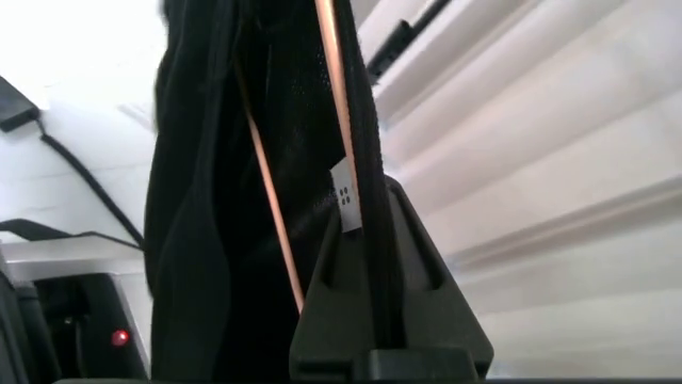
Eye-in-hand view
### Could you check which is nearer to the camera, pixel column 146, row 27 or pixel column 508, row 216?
Pixel column 508, row 216

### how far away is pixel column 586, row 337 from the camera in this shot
About 34.5 inches

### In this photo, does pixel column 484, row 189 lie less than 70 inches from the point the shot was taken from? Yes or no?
Yes

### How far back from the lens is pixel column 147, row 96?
About 42.7 inches

